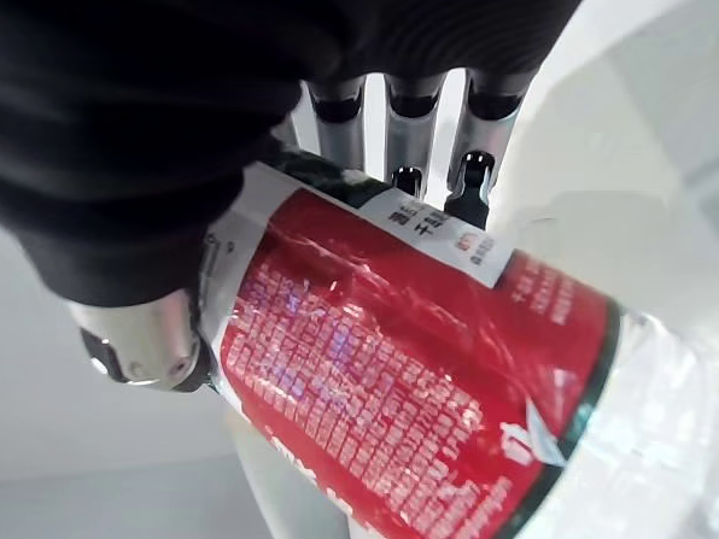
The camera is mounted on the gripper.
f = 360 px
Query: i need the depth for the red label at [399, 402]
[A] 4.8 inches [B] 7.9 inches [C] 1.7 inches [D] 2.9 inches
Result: [D]
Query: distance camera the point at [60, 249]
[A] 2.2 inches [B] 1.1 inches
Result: [A]
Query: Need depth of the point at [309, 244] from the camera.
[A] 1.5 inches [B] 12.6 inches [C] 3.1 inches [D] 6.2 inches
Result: [C]
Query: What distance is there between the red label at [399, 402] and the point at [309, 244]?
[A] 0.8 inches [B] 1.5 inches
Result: [B]
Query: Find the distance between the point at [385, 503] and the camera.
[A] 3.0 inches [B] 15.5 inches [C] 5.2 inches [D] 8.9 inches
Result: [A]
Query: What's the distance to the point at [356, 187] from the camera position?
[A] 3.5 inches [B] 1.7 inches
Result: [A]
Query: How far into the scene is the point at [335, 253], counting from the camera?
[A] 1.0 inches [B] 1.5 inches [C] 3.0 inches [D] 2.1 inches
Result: [C]
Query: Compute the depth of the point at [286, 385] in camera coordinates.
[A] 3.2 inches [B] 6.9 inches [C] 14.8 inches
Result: [A]
